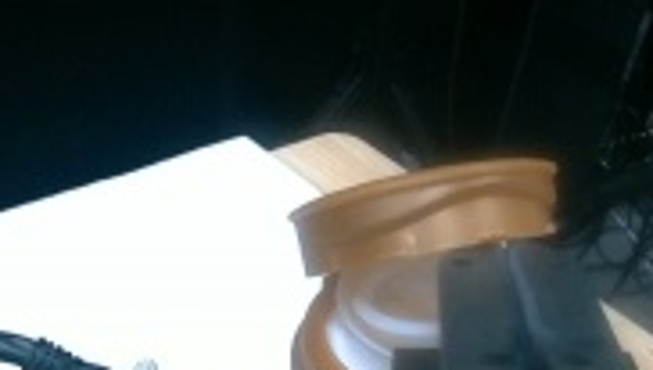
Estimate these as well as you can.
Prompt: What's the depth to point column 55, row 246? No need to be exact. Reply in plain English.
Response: Judging by eye, point column 55, row 246 is 20 inches from the camera.

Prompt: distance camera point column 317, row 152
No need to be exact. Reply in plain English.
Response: The camera is separated from point column 317, row 152 by 25 inches.

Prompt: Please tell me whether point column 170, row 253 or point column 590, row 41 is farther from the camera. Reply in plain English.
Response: Ranking point column 170, row 253 and point column 590, row 41 by depth, the farther comes out as point column 590, row 41.

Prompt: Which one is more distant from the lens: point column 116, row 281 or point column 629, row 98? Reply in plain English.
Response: Comparing how far point column 116, row 281 and point column 629, row 98 are from the camera, the farther is point column 629, row 98.

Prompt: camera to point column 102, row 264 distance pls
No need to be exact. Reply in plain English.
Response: Point column 102, row 264 appears at a camera distance of 19 inches.

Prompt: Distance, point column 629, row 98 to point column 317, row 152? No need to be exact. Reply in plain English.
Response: In the real scene, point column 629, row 98 and point column 317, row 152 are separated by 50 inches, point to point.

